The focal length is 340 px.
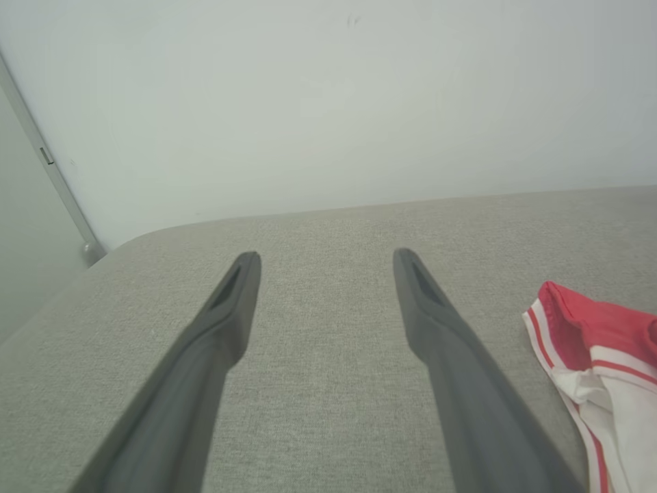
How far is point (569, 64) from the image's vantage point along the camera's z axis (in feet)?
1.724

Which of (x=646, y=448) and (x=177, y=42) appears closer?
(x=646, y=448)

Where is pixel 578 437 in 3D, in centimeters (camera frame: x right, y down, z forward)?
(14.6, 11.2, 18.5)

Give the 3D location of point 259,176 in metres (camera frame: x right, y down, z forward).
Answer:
(-0.144, -0.148, 0.704)

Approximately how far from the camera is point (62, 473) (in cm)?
21.7

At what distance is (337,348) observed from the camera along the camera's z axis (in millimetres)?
264

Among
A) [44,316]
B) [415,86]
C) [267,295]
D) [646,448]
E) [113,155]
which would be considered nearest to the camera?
[646,448]

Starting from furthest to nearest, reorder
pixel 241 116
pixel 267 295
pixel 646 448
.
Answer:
pixel 241 116 → pixel 267 295 → pixel 646 448

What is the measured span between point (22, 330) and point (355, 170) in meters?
0.552

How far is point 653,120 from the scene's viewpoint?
0.552 meters

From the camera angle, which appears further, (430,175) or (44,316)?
(430,175)

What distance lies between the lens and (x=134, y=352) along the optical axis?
0.977 ft

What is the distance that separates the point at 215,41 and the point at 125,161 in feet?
1.086

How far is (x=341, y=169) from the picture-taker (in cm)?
67.1

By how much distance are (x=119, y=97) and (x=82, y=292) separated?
437mm

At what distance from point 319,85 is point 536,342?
54.1 cm

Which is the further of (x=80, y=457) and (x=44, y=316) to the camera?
(x=44, y=316)

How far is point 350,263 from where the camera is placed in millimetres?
361

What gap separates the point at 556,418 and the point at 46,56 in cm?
93.7

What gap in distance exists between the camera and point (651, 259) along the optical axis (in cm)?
28.9

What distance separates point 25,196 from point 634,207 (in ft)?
3.437

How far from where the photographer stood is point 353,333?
27.4 cm

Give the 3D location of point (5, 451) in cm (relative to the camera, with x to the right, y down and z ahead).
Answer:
(-23.3, 14.8, 23.8)
